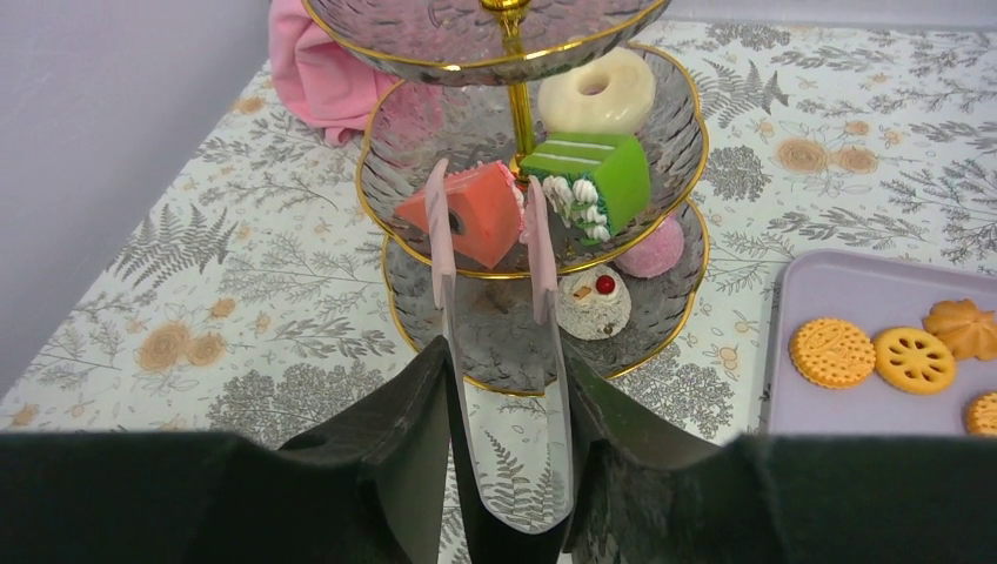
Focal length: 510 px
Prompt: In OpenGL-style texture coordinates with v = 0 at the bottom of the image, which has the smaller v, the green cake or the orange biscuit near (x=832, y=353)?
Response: the orange biscuit

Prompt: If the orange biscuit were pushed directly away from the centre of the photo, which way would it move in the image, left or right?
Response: right

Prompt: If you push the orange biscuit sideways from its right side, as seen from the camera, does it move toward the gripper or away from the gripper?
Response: toward the gripper

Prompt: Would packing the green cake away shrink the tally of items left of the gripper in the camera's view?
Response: no

